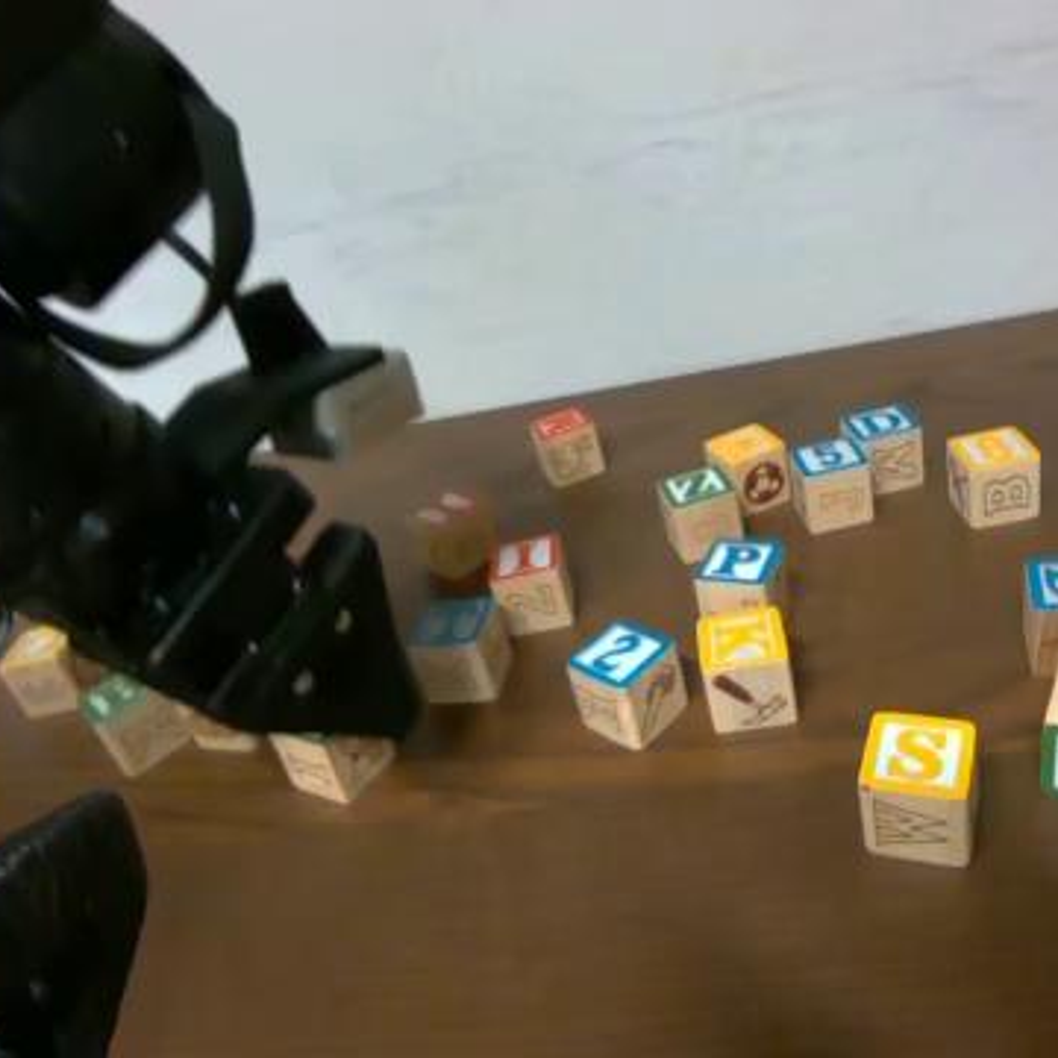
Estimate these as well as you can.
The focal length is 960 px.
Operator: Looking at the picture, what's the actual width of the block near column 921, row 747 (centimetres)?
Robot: The width across the block near column 921, row 747 works out to 3.1 centimetres.
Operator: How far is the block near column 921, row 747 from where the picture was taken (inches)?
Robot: Looking through the camera, the block near column 921, row 747 is about 10.8 inches away.
